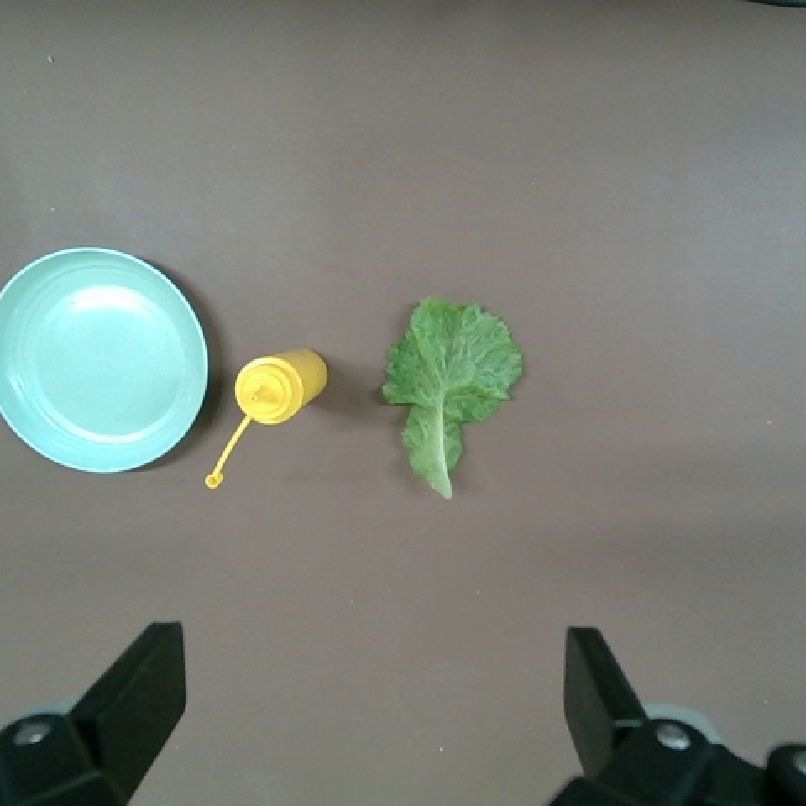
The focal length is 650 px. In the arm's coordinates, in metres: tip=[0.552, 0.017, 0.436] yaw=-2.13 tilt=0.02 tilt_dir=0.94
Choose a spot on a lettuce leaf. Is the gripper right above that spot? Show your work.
Lettuce leaf: pixel (452, 378)
Where the gripper would land: (414, 418)
Offset right in the image ≈ 0.033 m
Offset up in the image ≈ 0.035 m
Image right, in the arm's axes = (cos(yaw), sin(yaw)) = (cos(-2.13), sin(-2.13)) = (-0.531, -0.848)
Image up, in the arm's axes = (-sin(yaw), cos(yaw)) = (0.848, -0.531)
Move = offset right · image right + offset up · image up = 0.033 · (-0.531, -0.848) + 0.035 · (0.848, -0.531) = (0.012, -0.047) m
Goal = tip + move = (0.552, 0.017) + (0.012, -0.047) = (0.564, -0.030) m
Length of the move = √(0.012² + (-0.047)²) = 0.049 m
Lined up (within 0.02 m)? 0.049 ≥ 0.02, so no
